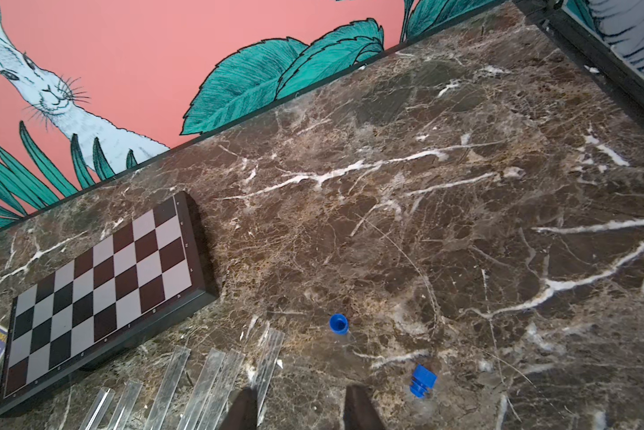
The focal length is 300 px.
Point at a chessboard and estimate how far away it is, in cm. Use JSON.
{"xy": [129, 287], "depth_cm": 34.5}
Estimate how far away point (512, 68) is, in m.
0.331
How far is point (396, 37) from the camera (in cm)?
43.3
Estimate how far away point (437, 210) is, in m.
0.293
